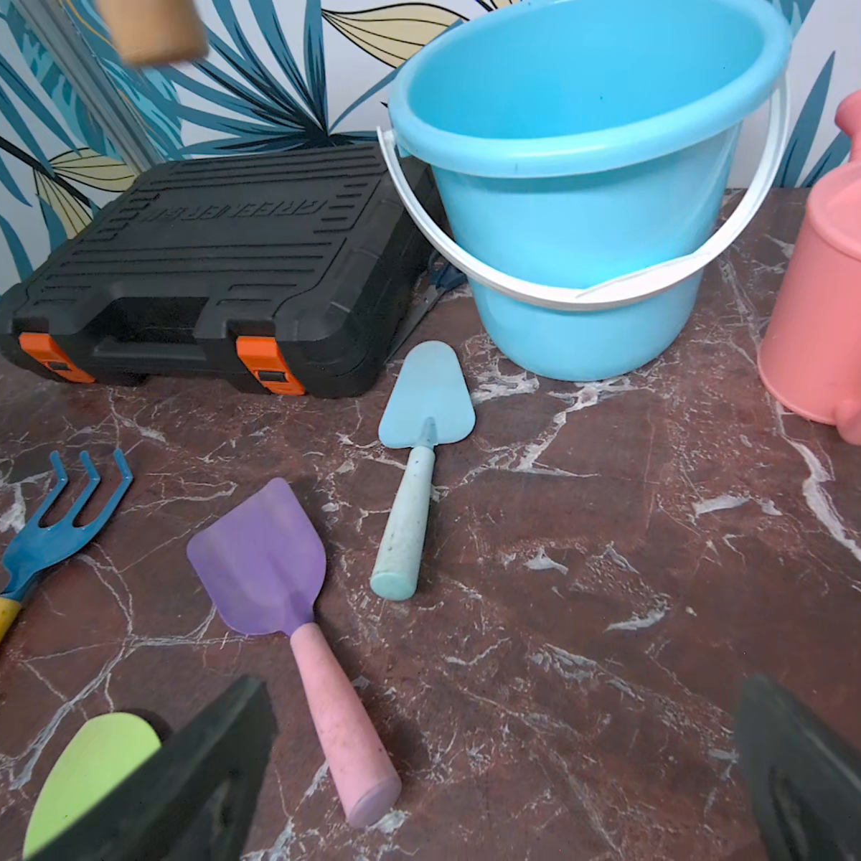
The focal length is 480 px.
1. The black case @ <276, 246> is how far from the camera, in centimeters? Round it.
41 cm.
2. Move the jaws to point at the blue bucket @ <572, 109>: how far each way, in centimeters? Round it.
5 cm right; 12 cm up.
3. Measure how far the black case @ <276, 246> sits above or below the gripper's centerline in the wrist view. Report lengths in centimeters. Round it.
3 cm up.
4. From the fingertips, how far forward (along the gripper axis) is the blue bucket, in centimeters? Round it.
38 cm.
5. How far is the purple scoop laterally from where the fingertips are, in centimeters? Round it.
16 cm left.
